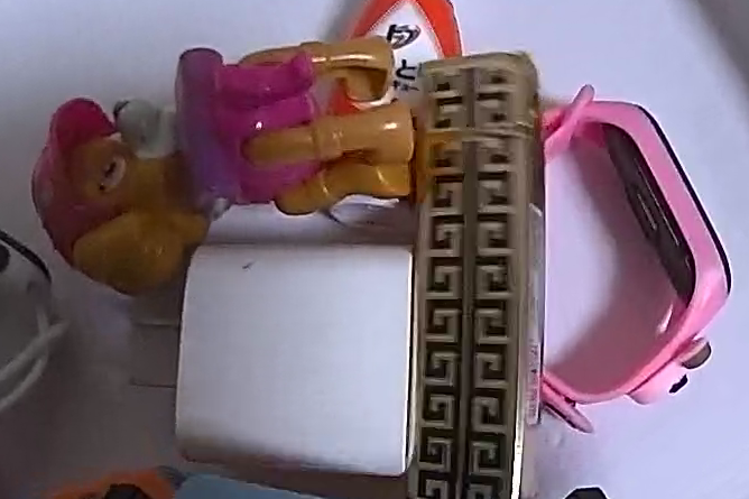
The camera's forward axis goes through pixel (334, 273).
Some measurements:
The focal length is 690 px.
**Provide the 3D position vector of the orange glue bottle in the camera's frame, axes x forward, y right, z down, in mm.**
138, 13, -65

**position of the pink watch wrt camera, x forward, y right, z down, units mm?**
127, 59, 8

